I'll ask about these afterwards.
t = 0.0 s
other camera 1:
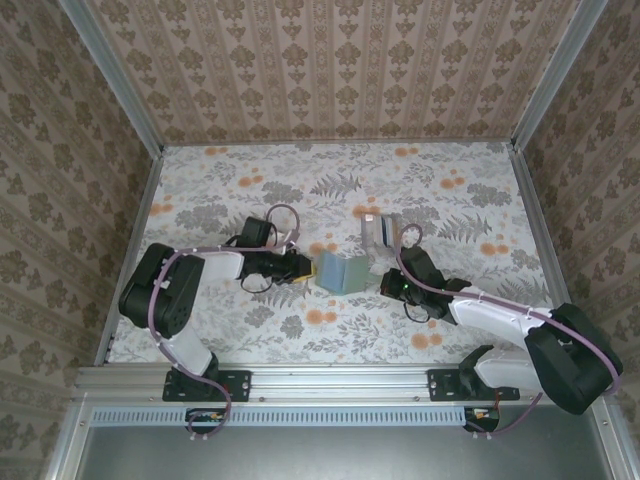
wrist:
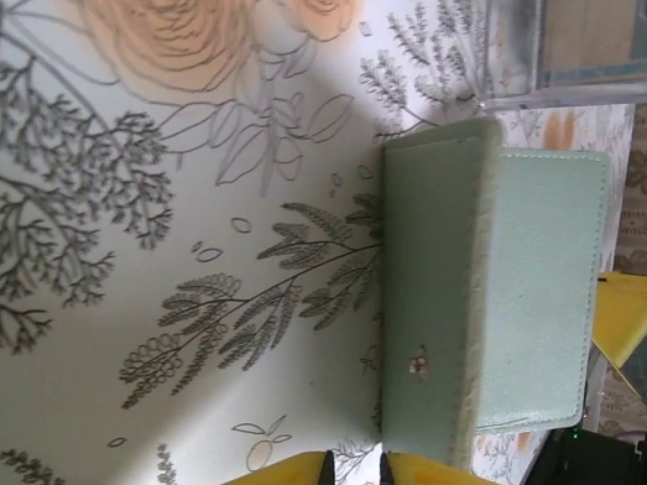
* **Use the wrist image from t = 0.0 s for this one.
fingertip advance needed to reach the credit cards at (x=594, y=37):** 5 inches.
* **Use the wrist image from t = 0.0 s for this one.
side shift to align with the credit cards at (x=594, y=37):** Right by 4 inches.
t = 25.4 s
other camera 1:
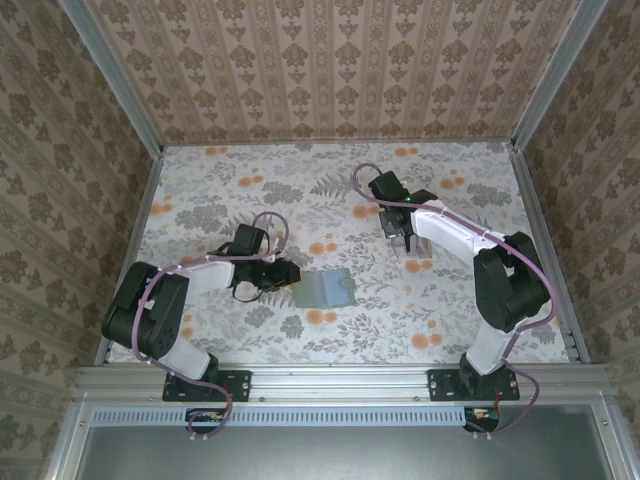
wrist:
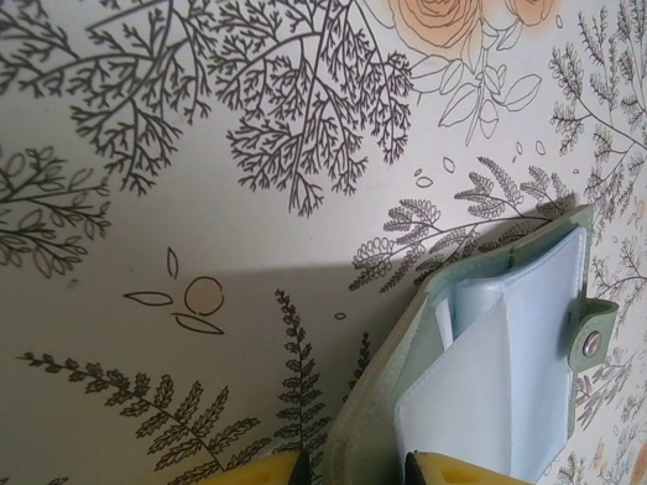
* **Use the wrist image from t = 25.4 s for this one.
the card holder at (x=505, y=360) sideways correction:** Right by 2 inches.
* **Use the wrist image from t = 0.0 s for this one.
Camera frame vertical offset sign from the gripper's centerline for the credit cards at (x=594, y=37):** Up.
